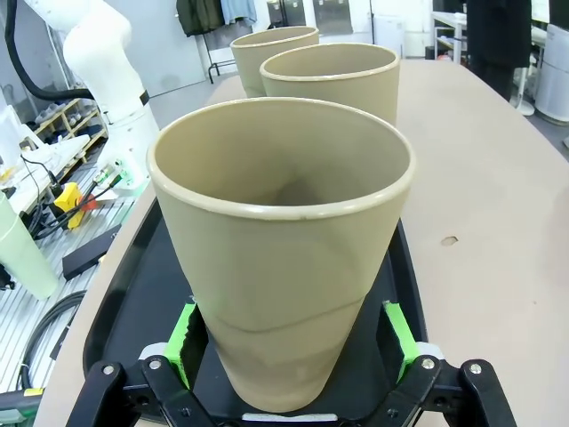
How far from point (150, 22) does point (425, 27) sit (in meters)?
3.354

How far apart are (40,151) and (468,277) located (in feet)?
3.949

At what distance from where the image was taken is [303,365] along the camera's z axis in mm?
124

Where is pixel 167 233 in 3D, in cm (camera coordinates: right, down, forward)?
(-12.6, 0.9, 32.8)

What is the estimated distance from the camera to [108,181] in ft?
2.104

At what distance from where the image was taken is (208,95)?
3366mm

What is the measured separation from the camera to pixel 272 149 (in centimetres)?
12.2

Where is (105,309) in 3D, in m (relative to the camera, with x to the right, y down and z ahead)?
(-0.160, 0.074, 0.250)

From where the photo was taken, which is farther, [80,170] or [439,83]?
[80,170]

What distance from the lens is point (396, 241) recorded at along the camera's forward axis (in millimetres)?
258

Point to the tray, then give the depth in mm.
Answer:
(147,286), 277 mm

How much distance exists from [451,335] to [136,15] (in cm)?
436.5

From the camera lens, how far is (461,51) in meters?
2.154

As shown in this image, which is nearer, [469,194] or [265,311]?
[265,311]

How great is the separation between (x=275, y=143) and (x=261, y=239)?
0.209ft

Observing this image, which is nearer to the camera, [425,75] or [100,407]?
[100,407]

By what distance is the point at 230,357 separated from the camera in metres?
0.126

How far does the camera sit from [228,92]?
2.097 ft
